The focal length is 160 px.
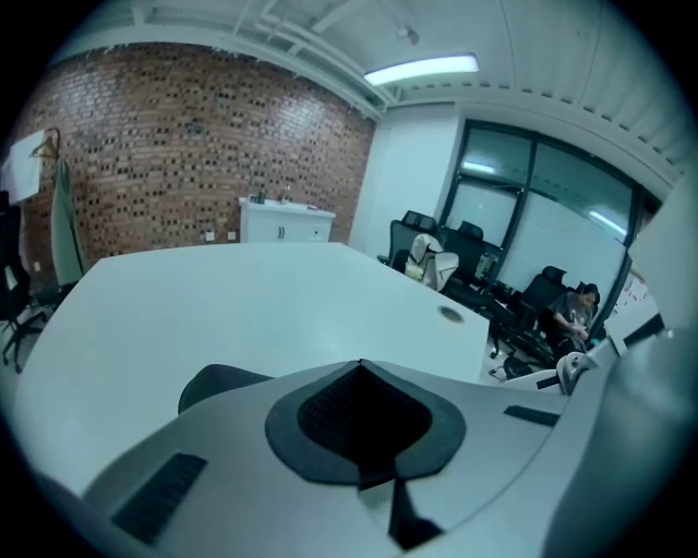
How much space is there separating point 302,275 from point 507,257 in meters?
2.300

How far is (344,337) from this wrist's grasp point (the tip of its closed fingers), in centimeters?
11.7

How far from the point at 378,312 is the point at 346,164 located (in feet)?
8.622

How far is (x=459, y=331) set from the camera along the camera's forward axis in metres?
0.288

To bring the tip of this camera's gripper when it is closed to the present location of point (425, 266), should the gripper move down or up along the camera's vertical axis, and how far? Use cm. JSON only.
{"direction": "up", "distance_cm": 15.1}

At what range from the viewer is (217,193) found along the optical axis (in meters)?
1.300

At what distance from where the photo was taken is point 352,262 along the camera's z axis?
508 mm

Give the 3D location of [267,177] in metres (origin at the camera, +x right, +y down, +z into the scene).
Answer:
(-1.008, -1.175, 1.586)

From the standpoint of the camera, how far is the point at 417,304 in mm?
355

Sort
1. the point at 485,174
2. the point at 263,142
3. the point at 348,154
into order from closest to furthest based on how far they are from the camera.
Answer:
the point at 263,142, the point at 485,174, the point at 348,154

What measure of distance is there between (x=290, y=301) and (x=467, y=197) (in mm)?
2472

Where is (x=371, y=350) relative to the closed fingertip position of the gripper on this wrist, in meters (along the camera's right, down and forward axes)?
(0.013, 0.043, 0.100)

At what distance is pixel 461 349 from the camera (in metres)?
0.242

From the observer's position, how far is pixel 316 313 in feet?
0.839

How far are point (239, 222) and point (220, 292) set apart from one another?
1.878 m

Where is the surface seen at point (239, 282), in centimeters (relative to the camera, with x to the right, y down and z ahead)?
(-21.7, 0.7, 27.1)

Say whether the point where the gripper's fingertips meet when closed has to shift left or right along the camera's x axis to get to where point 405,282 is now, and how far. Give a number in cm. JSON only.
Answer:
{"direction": "right", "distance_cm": 13.3}

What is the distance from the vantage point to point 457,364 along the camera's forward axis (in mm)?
208

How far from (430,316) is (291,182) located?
2.190 m

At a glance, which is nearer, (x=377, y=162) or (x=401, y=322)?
(x=401, y=322)

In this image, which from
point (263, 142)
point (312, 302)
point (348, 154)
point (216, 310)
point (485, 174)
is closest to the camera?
point (216, 310)

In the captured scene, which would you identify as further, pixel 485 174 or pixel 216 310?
pixel 485 174

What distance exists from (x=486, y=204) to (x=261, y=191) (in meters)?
2.749

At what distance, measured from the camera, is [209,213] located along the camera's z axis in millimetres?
1329

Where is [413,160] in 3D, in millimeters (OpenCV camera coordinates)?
(797, -1619, 1897)

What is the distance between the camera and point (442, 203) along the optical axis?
6.286 ft

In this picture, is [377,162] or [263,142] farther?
[377,162]
